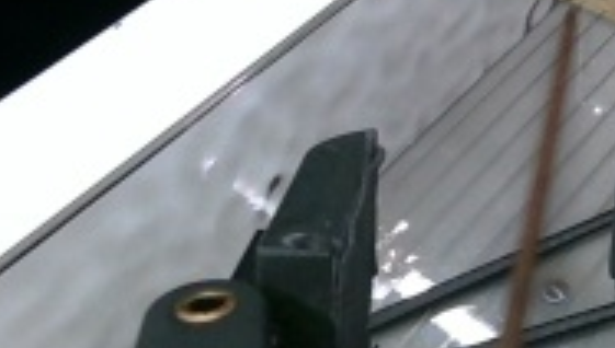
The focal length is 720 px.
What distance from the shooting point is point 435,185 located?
0.241 metres

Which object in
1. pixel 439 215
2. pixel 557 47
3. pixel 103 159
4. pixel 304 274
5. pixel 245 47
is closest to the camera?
pixel 304 274

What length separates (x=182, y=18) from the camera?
331 millimetres

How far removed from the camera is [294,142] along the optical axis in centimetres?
21.4

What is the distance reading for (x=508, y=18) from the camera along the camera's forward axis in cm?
26.0

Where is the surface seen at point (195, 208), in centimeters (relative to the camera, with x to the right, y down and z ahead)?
(-2.9, 0.9, 19.9)

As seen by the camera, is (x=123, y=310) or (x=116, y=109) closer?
(x=123, y=310)

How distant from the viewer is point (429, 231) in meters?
0.231

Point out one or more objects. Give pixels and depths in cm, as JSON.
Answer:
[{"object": "brown chopstick", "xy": [541, 201], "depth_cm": 22.7}]

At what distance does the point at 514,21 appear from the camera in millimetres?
265

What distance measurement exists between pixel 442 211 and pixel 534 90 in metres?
0.063

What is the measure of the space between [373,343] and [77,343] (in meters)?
0.079

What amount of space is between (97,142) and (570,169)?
18.1cm

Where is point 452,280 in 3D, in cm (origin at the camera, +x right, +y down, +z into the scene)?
(4.4, 3.2, 21.5)

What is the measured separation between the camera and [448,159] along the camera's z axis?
246mm

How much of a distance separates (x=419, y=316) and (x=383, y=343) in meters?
0.013

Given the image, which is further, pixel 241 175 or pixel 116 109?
pixel 116 109

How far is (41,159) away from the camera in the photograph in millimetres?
297
